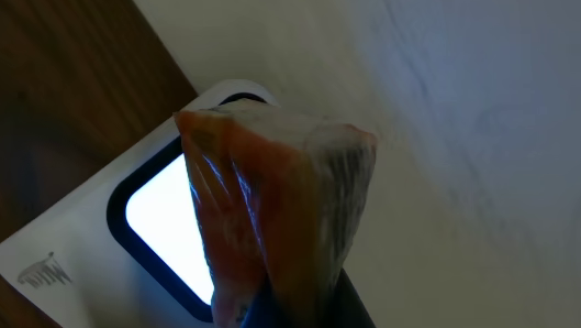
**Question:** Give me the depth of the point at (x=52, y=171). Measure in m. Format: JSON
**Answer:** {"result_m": 0.173}

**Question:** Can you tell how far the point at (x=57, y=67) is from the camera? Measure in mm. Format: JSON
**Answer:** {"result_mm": 187}

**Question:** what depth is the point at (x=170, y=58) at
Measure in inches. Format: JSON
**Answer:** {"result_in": 9.5}

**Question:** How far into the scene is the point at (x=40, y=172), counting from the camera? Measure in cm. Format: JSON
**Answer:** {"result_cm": 16.9}

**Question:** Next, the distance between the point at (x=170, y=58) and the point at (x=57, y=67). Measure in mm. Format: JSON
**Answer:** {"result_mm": 71}

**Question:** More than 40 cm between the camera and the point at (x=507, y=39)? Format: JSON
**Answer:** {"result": false}

